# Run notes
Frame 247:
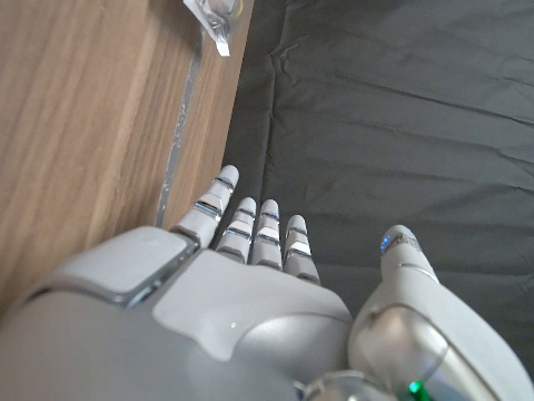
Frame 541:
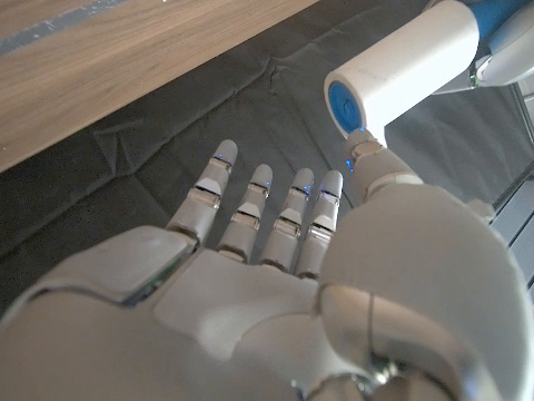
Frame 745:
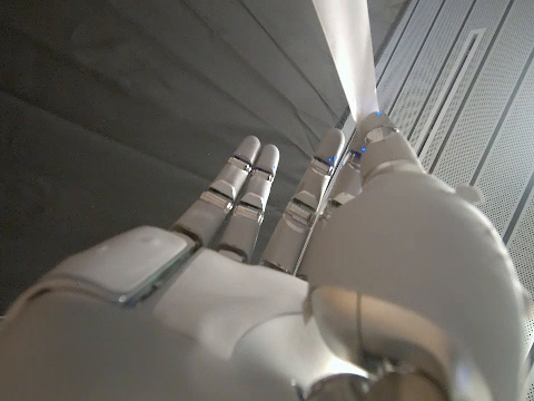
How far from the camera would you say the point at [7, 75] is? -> From where the picture was taken, the point at [7, 75] is about 0.427 meters away.
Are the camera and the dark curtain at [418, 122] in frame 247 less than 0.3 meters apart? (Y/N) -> N
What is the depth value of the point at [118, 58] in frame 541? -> The camera is separated from the point at [118, 58] in frame 541 by 0.371 meters.
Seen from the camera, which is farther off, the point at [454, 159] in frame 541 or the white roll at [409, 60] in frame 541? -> Between the white roll at [409, 60] in frame 541 and the point at [454, 159] in frame 541, the one that lies farther from the camera is the point at [454, 159] in frame 541.
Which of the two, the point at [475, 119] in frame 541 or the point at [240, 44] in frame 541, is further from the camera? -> Checking the point at [475, 119] in frame 541 against the point at [240, 44] in frame 541, the farther from the camera turns out to be the point at [475, 119] in frame 541.
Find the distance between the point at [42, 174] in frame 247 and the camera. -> By my estimate, the point at [42, 174] in frame 247 is 0.099 meters from the camera.
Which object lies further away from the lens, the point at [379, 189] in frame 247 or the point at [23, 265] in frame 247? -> Comparing how far the point at [379, 189] in frame 247 and the point at [23, 265] in frame 247 are from the camera, the farther is the point at [379, 189] in frame 247.
